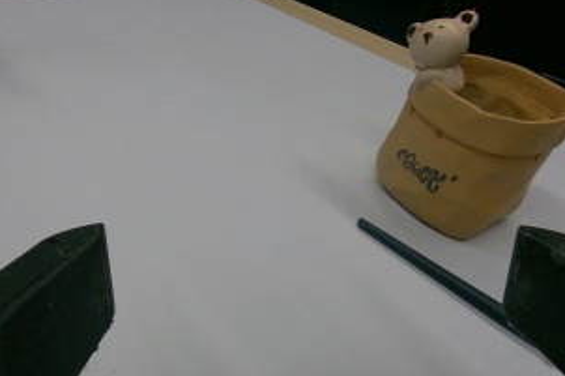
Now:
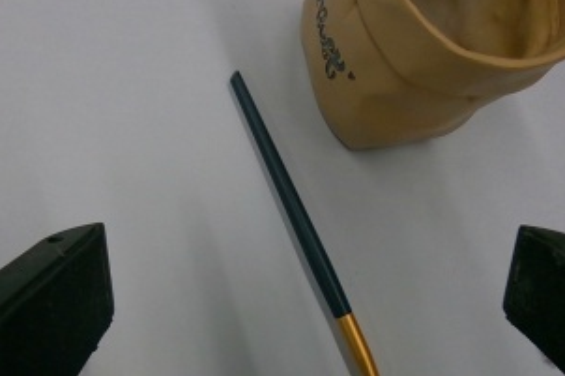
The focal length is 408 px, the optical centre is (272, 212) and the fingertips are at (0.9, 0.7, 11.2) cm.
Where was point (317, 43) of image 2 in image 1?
[410, 178]
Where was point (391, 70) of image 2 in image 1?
[487, 155]
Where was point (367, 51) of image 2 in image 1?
[462, 155]
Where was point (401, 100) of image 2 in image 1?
[496, 175]
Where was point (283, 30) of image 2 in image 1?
[369, 191]
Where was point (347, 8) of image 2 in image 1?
[434, 140]
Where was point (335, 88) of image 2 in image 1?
[440, 196]
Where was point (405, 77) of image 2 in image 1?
[499, 154]
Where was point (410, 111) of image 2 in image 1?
[505, 181]
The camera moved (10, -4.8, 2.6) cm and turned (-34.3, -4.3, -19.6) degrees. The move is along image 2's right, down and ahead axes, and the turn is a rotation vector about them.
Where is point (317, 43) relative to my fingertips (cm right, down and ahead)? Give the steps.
Match in image 1: (410, 178)
Lens distortion: small
Corrected for the turn = (410, 178) rotated by (34.3, 4.3, 19.6) degrees = (536, -42)
Disparity in x = 536 - 317 = 219 px
Pixels from centre = 536 - 272 = 264 px
Depth = (focal length · move right - pixels from centre · move ahead) / disparity = (408 · 10 - 264 · 2.6) / 219 = (4080 - 686.4) / 219 = 3393.6 / 219 = 15.5 cm
Right of the camera = (x - centre x) · depth / focal length = (317 - 272) · 15.5 / 408 = 1.7 cm
Down from the camera = (y - centre y) · depth / focal length = (43 - 212) · 15.5 / 408 = -6.4 cm
From the fingertips = (right, down, depth) - fingertips = (1.7, -6.4, 15.5) - (0.9, 0.7, 11.2) = (0.8, -7.1, 4.3) cm
Is that point where the fingertips would close? no
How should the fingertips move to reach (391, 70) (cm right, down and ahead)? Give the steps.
Match in image 1: (487, 155)
Lens distortion: small
Corrected for the turn = (487, 155) rotated by (34.3, 4.3, 19.6) degrees = (649, -40)
Disparity in x = 649 - 391 = 258 px
Pixels from centre = 649 - 272 = 377 px
Depth = (focal length · move right - pixels from centre · move ahead) / disparity = (408 · 10 - 377 · 2.6) / 258 = (4080 - 980.2) / 258 = 3099.8 / 258 = 12.0 cm
Right of the camera = (x - centre x) · depth / focal length = (391 - 272) · 12.0 / 408 = 3.5 cm
Down from the camera = (y - centre y) · depth / focal length = (70 - 212) · 12.0 / 408 = -4.2 cm
From the fingertips = (right, down, depth) - fingertips = (3.5, -4.2, 12.0) - (0.9, 0.7, 11.2) = (2.6, -4.9, 0.8) cm
Is that point where the fingertips would close? no
